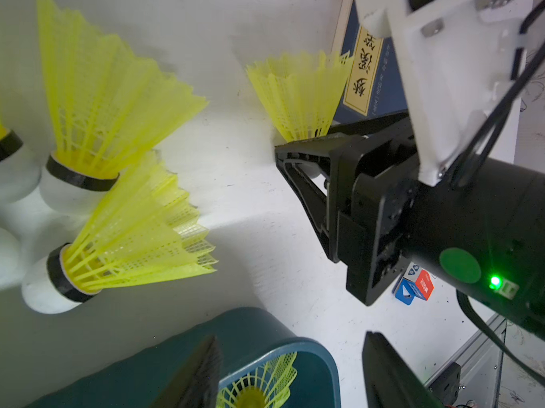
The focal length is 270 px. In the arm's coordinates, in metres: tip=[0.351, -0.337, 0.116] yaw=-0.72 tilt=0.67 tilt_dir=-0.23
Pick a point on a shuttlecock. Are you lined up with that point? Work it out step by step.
Shuttlecock: pixel (118, 105)
Going straight down, the gripper lands at: (208, 253)
Offset right in the image ≈ -0.044 m
Offset up in the image ≈ 0.080 m
Image right, in the arm's axes = (cos(yaw), sin(yaw)) = (cos(-0.72), sin(-0.72)) = (0.752, -0.659)
Image up, in the arm's axes = (-sin(yaw), cos(yaw)) = (0.659, 0.752)
Move = offset right · image right + offset up · image up = -0.044 · (0.752, -0.659) + 0.080 · (0.659, 0.752) = (0.020, 0.089) m
Target = tip + move = (0.351, -0.337) + (0.020, 0.089) = (0.371, -0.248) m
Length of the move = √(0.020² + 0.089²) = 0.091 m
Lined up (within 0.02 m)? 0.091 ≥ 0.02, so no
